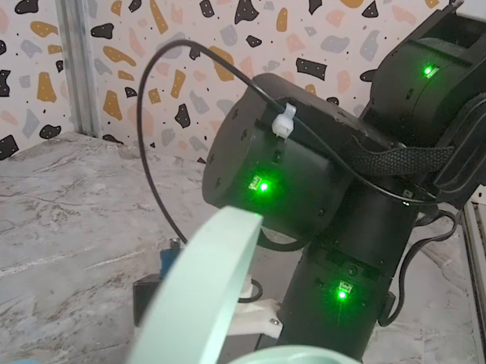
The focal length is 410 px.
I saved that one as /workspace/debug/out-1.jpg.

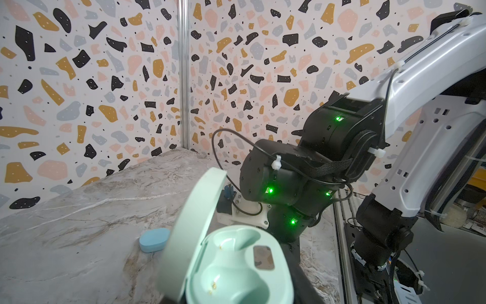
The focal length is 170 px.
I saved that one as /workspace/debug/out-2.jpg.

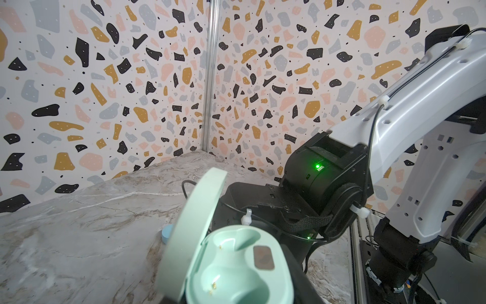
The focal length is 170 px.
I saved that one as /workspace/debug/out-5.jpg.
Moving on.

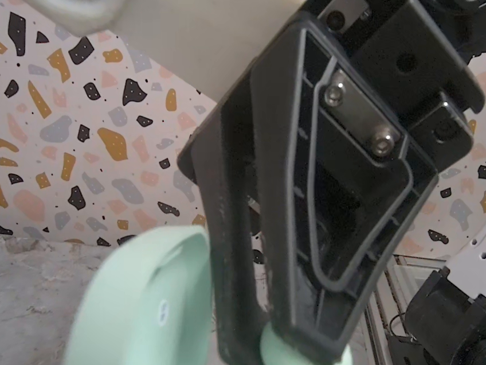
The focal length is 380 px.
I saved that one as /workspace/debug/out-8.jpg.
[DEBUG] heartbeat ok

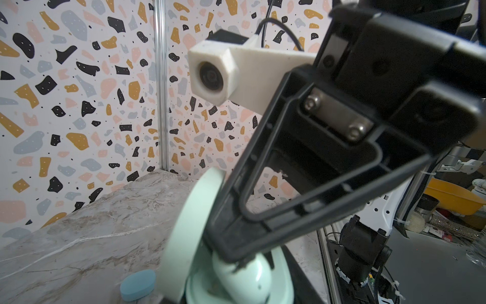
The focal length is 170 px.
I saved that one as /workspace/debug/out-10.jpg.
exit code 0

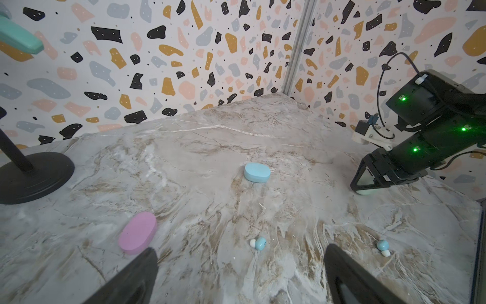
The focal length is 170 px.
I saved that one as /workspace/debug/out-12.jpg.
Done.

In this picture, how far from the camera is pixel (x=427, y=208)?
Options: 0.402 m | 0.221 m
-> 0.402 m
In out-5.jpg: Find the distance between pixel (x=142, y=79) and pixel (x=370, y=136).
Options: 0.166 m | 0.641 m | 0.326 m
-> 0.641 m
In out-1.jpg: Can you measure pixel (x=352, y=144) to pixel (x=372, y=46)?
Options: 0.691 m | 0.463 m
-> 0.463 m
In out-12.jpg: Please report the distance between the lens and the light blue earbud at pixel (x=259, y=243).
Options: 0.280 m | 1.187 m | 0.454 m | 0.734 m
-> 0.280 m
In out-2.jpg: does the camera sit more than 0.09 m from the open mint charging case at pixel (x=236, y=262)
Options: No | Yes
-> No
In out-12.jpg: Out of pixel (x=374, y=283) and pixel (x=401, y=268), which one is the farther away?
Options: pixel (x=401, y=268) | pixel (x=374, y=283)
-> pixel (x=401, y=268)
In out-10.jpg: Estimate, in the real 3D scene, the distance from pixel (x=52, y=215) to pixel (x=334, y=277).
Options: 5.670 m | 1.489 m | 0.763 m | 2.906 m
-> 0.763 m
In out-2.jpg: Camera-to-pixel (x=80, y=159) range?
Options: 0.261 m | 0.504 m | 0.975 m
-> 0.504 m
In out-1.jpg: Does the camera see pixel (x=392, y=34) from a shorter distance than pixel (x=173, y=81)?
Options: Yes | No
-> Yes
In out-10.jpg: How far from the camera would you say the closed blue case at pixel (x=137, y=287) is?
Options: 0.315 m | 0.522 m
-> 0.315 m
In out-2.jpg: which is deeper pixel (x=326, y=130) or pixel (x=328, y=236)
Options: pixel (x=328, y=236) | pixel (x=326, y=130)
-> pixel (x=328, y=236)
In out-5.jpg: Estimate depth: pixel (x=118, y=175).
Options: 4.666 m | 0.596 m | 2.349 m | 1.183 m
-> 0.596 m
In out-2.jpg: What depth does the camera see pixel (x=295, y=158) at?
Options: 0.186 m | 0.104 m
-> 0.186 m
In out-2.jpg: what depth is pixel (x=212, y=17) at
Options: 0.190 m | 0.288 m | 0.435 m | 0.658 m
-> 0.658 m
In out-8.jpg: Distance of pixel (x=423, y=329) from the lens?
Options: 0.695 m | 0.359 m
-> 0.359 m
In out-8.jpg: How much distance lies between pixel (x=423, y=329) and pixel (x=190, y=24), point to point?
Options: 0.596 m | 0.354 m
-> 0.354 m
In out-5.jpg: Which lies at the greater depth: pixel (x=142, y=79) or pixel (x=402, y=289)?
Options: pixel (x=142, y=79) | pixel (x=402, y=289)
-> pixel (x=142, y=79)
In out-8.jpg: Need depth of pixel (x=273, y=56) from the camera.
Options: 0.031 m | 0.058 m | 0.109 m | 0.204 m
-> 0.109 m
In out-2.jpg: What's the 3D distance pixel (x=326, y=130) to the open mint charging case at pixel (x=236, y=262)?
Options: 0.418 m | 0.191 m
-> 0.191 m
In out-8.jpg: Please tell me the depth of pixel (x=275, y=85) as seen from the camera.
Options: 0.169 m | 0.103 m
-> 0.103 m
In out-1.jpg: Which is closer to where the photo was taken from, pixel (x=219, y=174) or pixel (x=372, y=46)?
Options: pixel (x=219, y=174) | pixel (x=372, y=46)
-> pixel (x=219, y=174)
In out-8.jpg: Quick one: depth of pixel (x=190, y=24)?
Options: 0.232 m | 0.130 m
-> 0.130 m
